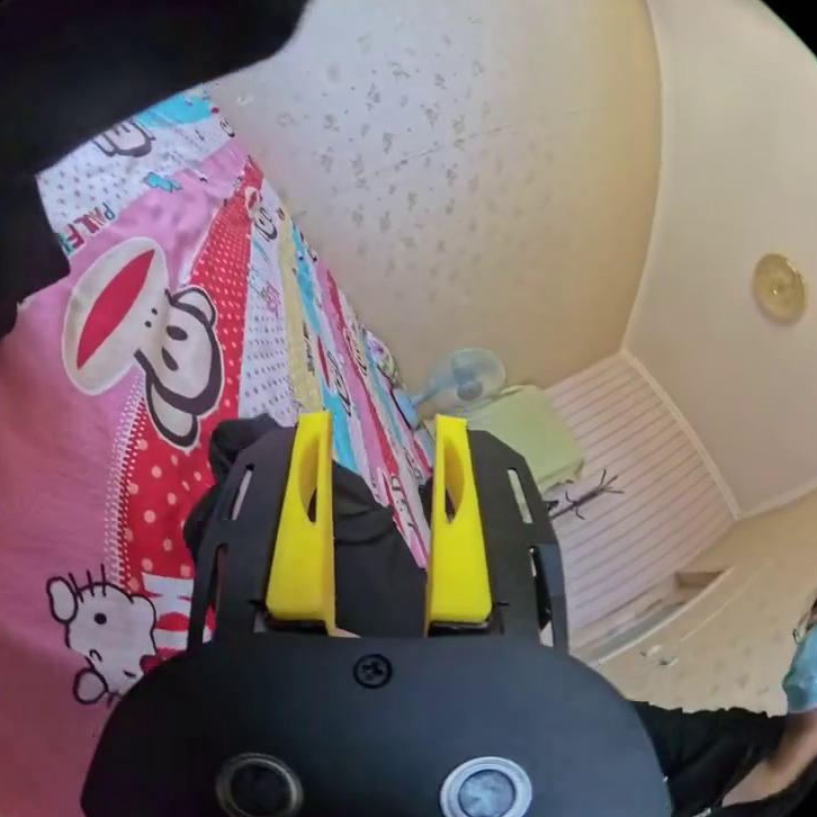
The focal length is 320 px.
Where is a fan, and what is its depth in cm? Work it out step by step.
Pixel: (467, 377)
Opposite edges: (445, 359), (469, 406)
Apparent size = √((469 − 445)² + (406 − 359)²) = 53 px
True size ≈ 29.7 cm
Distance = focal length × true size / apparent size = 320 × 29.7 / 53 = 179.3 cm
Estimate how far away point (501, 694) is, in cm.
4.1
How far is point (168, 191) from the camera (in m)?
0.31
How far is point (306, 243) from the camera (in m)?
1.22
